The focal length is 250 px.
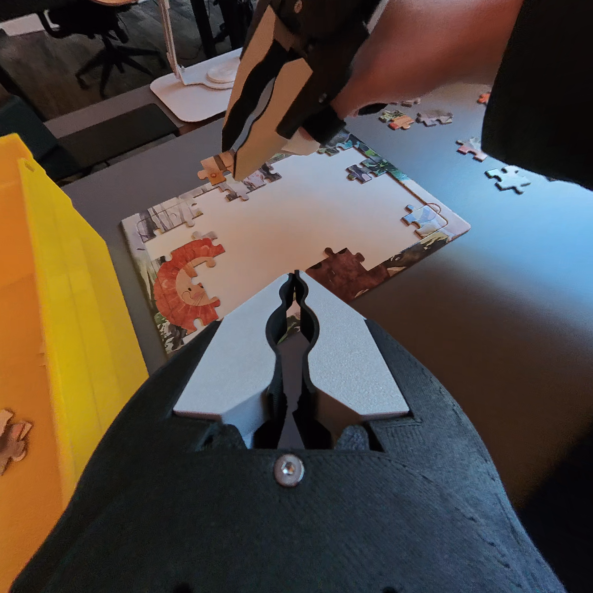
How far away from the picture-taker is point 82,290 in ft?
0.509

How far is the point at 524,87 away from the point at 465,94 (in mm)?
280

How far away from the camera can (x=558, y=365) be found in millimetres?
182

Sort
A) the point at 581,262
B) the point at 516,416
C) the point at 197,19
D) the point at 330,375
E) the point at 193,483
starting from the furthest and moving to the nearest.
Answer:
the point at 197,19
the point at 581,262
the point at 516,416
the point at 330,375
the point at 193,483

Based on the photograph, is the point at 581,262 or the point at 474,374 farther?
the point at 581,262

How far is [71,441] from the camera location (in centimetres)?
8.7

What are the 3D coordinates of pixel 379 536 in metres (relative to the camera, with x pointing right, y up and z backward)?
(0.014, -0.040, -0.042)

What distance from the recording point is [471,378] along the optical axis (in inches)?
7.12

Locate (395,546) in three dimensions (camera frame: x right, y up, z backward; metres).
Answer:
(0.016, -0.041, -0.041)

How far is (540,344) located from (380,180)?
0.695ft

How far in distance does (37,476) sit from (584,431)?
1.187 ft

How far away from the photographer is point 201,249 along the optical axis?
0.249 m

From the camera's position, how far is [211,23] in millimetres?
2275

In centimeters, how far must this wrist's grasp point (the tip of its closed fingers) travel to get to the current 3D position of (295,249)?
9.6

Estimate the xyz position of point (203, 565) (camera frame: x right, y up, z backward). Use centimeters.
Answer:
(-1.5, -4.2, -3.9)

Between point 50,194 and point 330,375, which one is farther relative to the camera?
point 50,194

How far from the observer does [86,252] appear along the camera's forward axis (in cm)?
19.5

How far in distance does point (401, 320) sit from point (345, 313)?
125 mm

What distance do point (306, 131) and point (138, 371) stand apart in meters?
0.212

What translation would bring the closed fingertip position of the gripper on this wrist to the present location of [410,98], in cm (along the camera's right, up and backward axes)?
(8.2, 12.8, -2.5)

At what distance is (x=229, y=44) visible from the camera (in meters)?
2.111

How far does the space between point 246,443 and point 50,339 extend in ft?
0.315

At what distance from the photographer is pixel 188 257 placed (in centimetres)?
24.5

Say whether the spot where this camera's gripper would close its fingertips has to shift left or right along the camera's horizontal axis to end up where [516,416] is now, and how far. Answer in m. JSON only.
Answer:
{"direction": "right", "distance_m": 0.149}

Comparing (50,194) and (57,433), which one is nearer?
(57,433)

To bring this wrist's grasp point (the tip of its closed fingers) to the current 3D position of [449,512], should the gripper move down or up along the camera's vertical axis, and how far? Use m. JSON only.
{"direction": "down", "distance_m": 0.053}

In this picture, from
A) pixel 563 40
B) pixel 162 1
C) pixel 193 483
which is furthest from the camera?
pixel 162 1
